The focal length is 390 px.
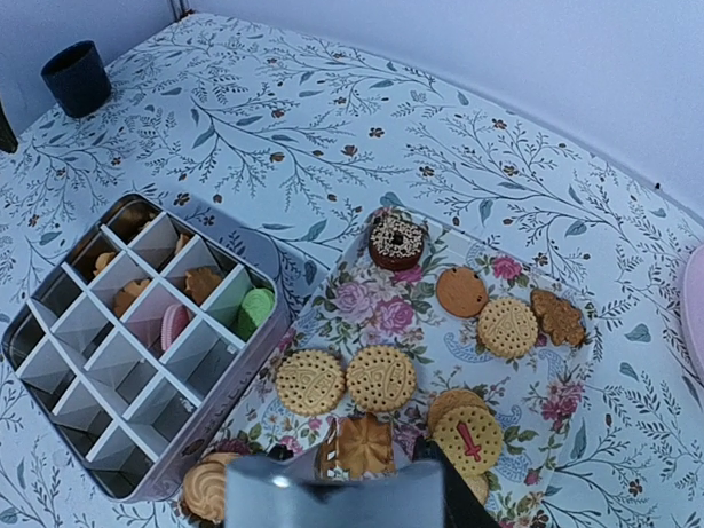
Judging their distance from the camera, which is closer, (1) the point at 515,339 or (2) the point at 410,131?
(1) the point at 515,339

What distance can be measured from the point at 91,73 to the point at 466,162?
502mm

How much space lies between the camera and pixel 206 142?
0.40 m

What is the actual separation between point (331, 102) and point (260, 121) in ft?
0.28

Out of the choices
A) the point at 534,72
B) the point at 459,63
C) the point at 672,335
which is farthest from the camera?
the point at 459,63

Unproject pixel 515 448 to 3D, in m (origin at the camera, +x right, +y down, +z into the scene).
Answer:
(0.115, 0.129, 0.237)

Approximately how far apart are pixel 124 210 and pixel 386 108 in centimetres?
29.8

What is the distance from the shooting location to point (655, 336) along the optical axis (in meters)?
0.28

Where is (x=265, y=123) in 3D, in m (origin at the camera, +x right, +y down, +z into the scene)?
(-0.098, -0.158, 0.412)

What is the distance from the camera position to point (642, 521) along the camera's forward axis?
0.20m

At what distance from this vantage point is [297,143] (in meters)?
0.39

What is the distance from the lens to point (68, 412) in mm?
211

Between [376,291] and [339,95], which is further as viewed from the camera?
[339,95]

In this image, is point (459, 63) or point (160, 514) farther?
point (459, 63)

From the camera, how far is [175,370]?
0.24 metres

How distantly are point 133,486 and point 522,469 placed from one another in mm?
277

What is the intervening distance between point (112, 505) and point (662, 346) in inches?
18.66

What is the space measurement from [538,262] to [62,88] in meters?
0.61

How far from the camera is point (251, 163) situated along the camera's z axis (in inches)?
14.92

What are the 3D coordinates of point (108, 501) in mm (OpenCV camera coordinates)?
(-183, 179, 216)

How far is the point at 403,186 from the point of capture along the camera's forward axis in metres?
0.36

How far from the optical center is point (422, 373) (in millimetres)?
268

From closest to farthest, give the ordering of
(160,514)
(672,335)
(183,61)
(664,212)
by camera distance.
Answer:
(160,514) < (672,335) < (664,212) < (183,61)
